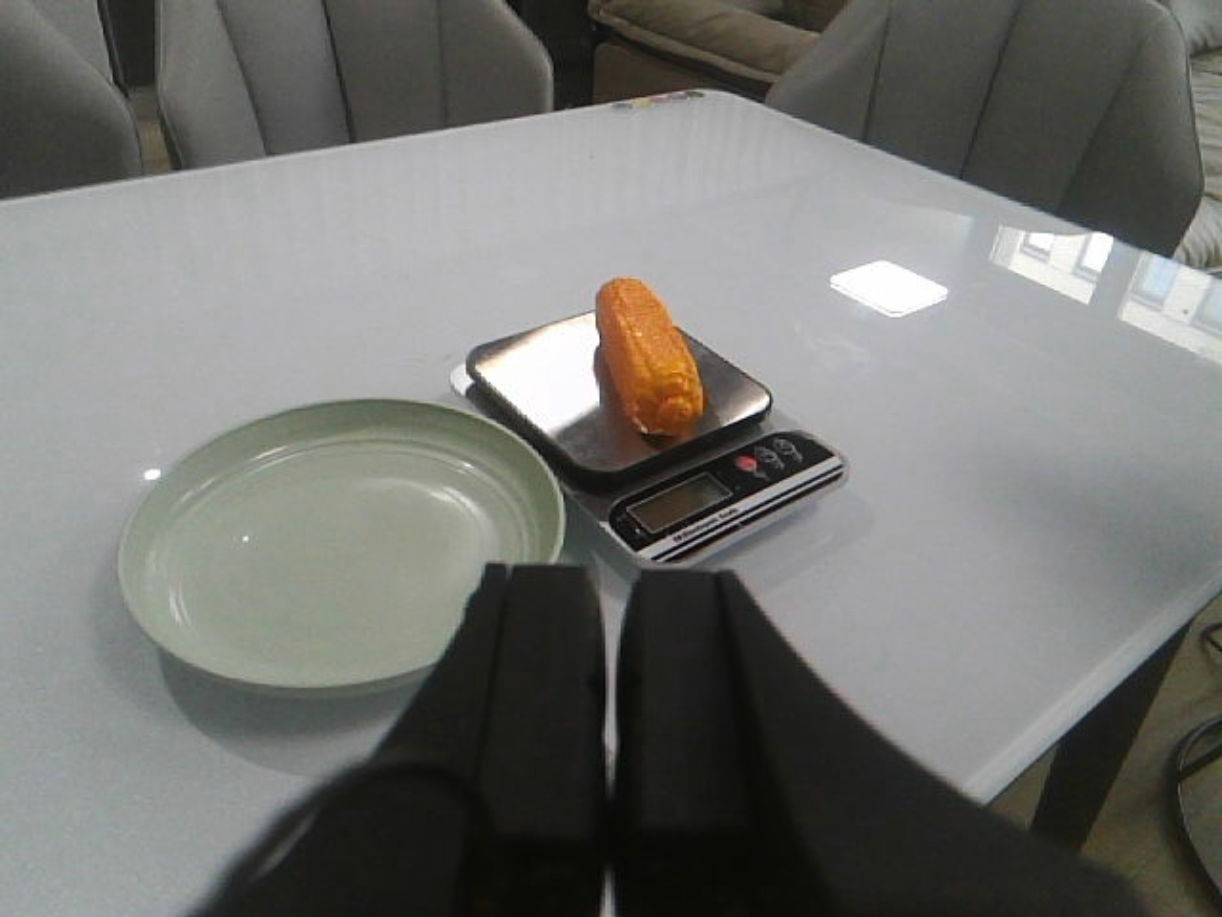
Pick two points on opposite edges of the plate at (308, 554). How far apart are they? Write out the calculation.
Actual span ≈ 19.7 cm
Edges: (121, 545), (560, 545)
Span in pixels = 560 − 121 = 439 px
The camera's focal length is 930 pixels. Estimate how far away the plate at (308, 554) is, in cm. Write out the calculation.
Distance = focal length × actual span / span in pixels = 930 × 19.7 / 439 = 41.7 cm
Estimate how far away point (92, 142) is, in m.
0.98
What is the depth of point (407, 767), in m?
0.07
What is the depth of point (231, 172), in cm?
87.1
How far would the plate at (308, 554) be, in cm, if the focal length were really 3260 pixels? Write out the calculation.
Distance = focal length × actual span / span in pixels = 3260 × 19.7 / 439 = 146.3 cm
